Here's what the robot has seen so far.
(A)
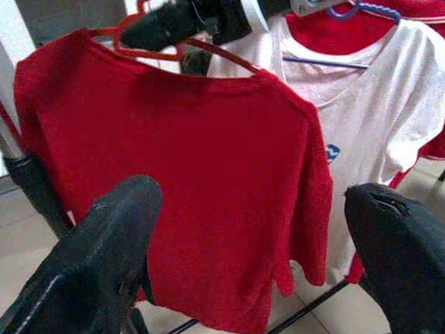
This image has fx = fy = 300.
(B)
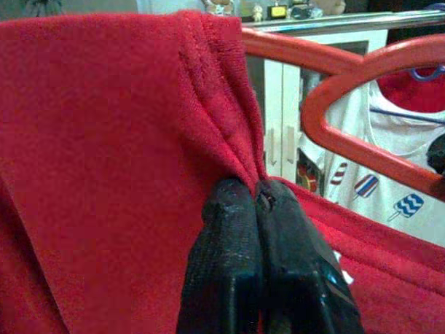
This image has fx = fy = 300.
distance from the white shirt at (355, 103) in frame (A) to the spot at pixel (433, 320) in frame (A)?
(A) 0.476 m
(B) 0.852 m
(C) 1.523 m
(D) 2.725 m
A
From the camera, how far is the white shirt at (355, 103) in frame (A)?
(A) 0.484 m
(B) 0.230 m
A
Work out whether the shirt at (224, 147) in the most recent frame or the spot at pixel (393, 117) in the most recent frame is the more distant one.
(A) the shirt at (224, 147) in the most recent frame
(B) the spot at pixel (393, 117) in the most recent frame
B
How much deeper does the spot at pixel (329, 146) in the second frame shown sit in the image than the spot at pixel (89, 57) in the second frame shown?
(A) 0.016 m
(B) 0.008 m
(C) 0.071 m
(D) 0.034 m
C
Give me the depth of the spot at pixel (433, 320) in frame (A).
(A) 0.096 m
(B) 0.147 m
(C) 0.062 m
C
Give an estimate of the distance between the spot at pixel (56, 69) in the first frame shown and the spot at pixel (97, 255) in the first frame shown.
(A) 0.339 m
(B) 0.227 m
A
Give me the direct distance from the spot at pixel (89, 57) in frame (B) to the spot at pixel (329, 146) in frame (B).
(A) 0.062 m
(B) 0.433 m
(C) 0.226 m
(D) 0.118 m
D
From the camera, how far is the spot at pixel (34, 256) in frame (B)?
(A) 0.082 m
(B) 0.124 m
B
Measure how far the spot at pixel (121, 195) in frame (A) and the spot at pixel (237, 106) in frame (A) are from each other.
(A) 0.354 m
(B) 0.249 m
B
